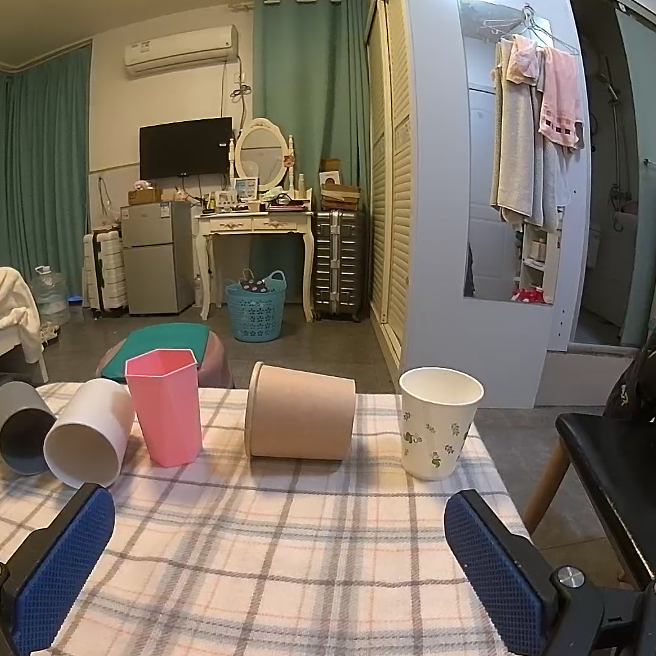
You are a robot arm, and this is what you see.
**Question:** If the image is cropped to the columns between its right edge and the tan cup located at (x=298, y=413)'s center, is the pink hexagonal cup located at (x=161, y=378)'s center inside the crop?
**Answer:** no

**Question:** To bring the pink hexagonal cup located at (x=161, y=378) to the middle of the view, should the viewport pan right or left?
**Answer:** left

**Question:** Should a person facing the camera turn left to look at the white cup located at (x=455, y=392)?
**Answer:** yes

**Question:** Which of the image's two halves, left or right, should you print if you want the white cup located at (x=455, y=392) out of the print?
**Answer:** left

